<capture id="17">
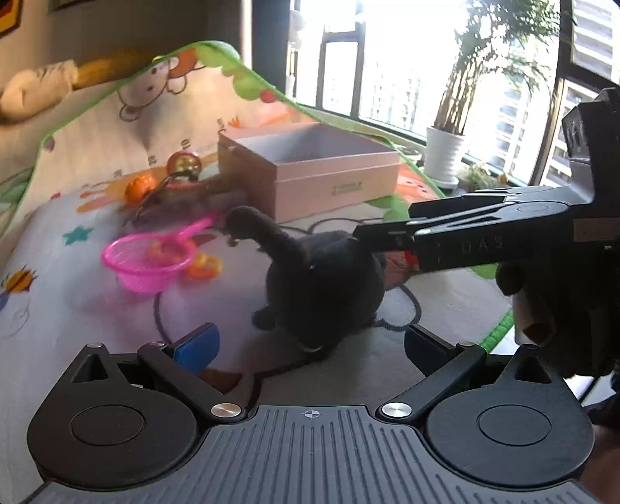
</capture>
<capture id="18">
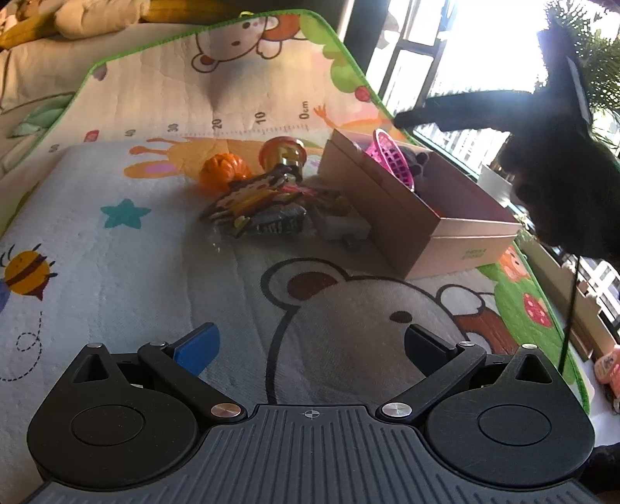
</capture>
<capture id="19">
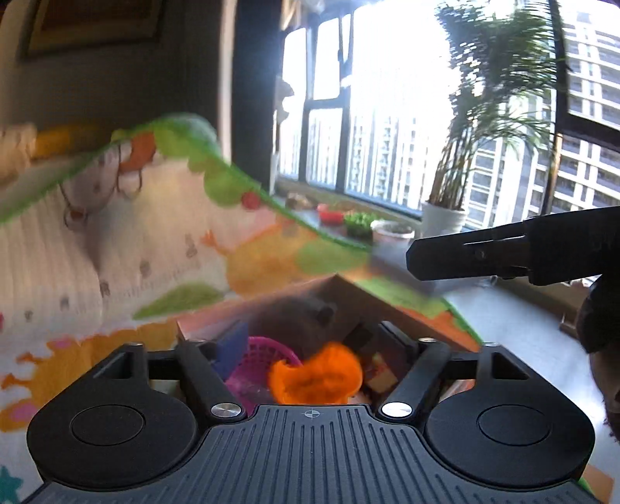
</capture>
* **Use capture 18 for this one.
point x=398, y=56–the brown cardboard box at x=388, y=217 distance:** 3.401 metres
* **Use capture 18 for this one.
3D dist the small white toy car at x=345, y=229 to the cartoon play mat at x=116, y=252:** 0.198 metres
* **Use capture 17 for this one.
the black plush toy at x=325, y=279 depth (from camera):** 0.157 metres
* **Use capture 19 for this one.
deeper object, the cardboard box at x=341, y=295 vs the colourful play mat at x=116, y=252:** the colourful play mat
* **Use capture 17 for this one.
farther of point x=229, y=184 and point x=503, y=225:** point x=229, y=184
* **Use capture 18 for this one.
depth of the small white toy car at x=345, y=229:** 0.270 metres
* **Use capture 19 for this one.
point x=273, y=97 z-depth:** 1.080 metres
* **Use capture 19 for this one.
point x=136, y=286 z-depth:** 0.483 metres
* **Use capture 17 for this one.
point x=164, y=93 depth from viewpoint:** 0.588 metres
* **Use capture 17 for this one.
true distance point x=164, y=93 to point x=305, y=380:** 0.745 metres
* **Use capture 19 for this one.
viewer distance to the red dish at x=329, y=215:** 2.539 metres
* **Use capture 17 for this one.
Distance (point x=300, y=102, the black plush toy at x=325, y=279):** 3.970 metres
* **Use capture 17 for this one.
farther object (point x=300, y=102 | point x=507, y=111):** point x=300, y=102
